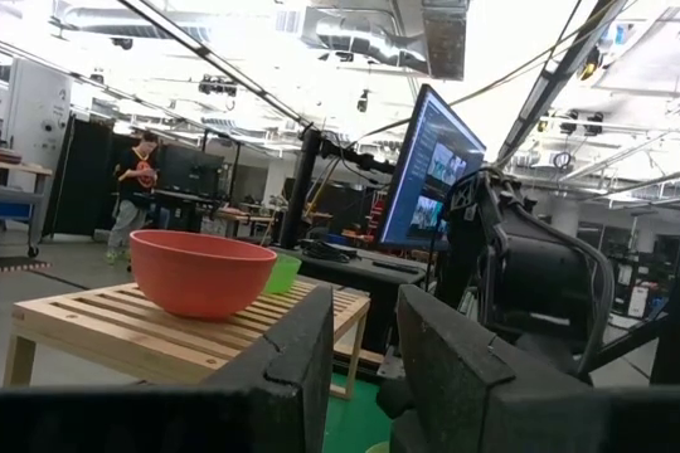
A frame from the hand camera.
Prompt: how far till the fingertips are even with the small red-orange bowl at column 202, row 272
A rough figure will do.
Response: 23 centimeters

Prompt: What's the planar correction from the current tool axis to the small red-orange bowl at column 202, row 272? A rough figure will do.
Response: left: 12 centimeters and down: 10 centimeters

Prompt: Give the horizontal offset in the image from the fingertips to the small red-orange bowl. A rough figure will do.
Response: left: 12 centimeters

